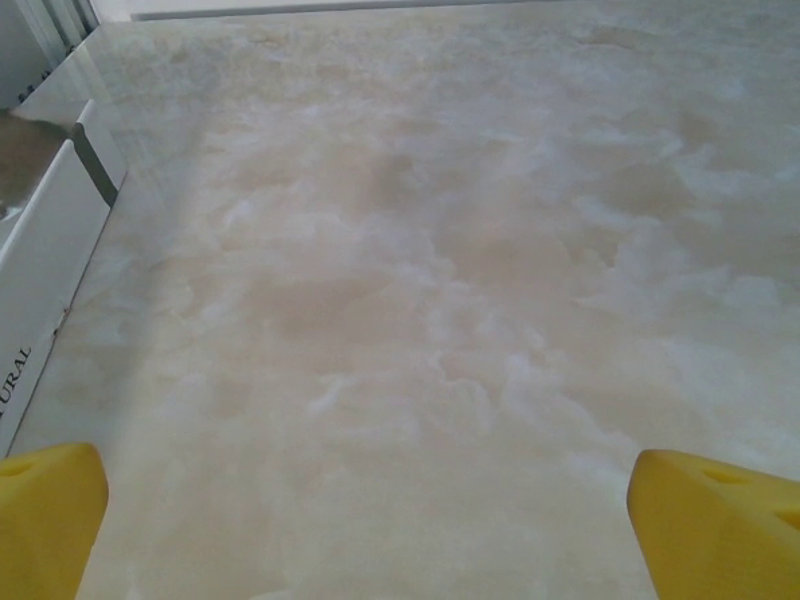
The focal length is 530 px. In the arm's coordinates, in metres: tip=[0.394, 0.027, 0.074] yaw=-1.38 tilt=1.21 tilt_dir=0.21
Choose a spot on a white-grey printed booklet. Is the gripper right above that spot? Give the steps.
White-grey printed booklet: at (8, 277)
Spot straight below the gripper: (378, 574)
Error right in the image ≈ -0.124 m
Error up in the image ≈ 0.083 m
Image right, in the arm's axes = (cos(yaw), sin(yaw)) = (cos(-1.38), sin(-1.38)) = (0.190, -0.982)
Image up, in the arm's axes = (-sin(yaw), cos(yaw)) = (0.982, 0.190)
Move = error right × image right + error up × image up = -0.124 × (0.190, -0.982) + 0.083 × (0.982, 0.190) = (0.058, 0.138) m
Goal = tip + move = (0.394, 0.027) + (0.058, 0.138) = (0.452, 0.165) m
Length of the move = √(0.058² + 0.138²) = 0.150 m
Lined up (within 0.02 m)? 0.150 ≥ 0.02, so no
